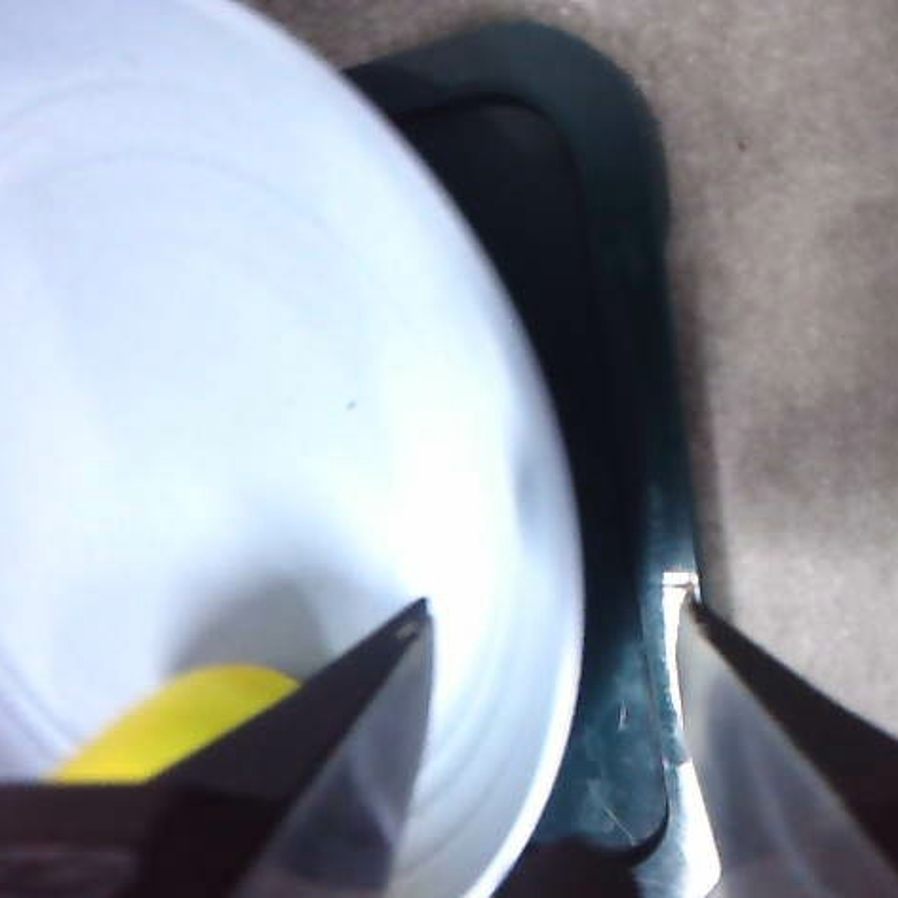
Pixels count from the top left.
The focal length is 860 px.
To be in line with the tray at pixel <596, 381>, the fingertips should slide 0.6 cm to the right.
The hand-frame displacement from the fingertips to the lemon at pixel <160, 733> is 6.8 cm to the left, 2.6 cm down and 1.6 cm forward.
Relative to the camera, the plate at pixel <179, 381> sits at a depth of 17.5 cm.
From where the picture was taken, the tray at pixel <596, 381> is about 14.9 cm away.
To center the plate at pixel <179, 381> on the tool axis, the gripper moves 7.7 cm to the left and 2.3 cm up.
